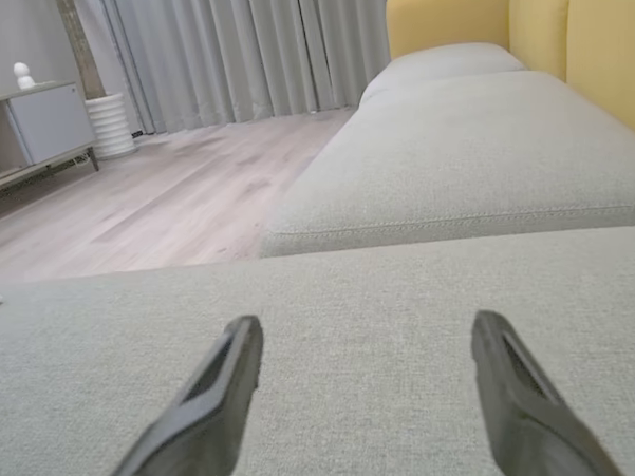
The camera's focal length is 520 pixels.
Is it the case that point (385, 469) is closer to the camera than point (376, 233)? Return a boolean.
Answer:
True
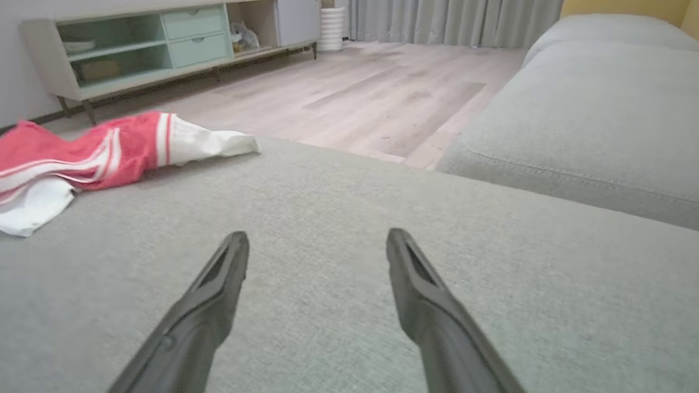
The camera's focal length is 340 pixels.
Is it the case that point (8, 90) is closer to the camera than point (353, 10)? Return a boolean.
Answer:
True
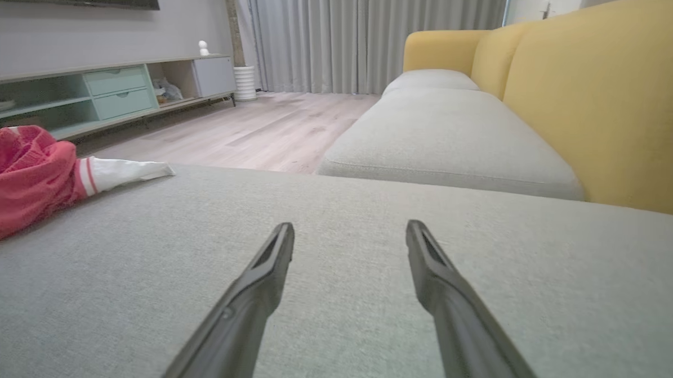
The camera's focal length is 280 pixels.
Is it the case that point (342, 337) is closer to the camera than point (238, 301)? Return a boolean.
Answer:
False
